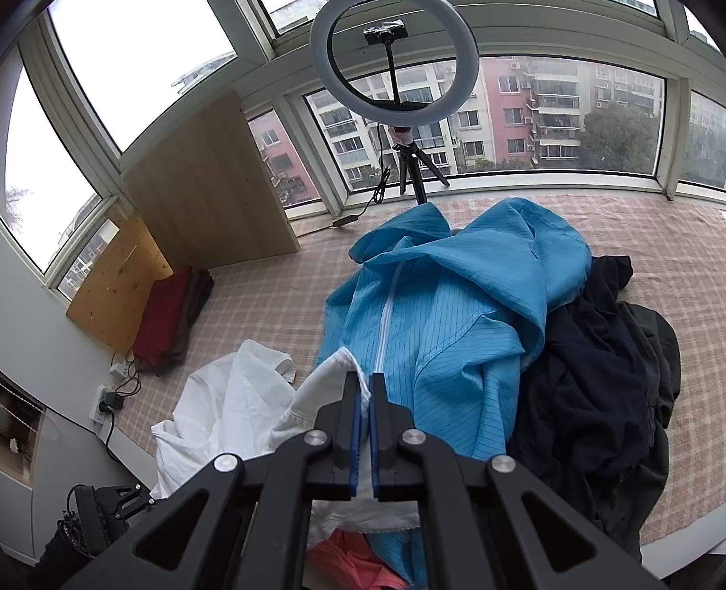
<question>Would you say the spot at (457, 266) or the spot at (197, 117) is farther from the camera?
[a] the spot at (197, 117) [b] the spot at (457, 266)</question>
<answer>[a] the spot at (197, 117)</answer>
<question>Where along the depth axis is the spot at (459, 350), counting from the camera?
[a] 0.495 m [b] 0.226 m</question>
<answer>[b] 0.226 m</answer>
<question>What is the depth value of the spot at (299, 469)?
[a] 0.061 m [b] 0.184 m [c] 0.105 m [d] 0.035 m</question>
<answer>[a] 0.061 m</answer>
<question>Does the camera see the spot at (375, 198) from a shorter distance than the spot at (464, 261)?
[a] No [b] Yes</question>
<answer>[a] No</answer>
<question>Give me the depth of the spot at (520, 169).
[a] 1.060 m [b] 0.537 m [c] 2.091 m</question>
<answer>[b] 0.537 m</answer>
<question>How distant is the spot at (520, 169) from the spot at (299, 469)?
[a] 1.373 m [b] 0.682 m</question>
<answer>[b] 0.682 m</answer>
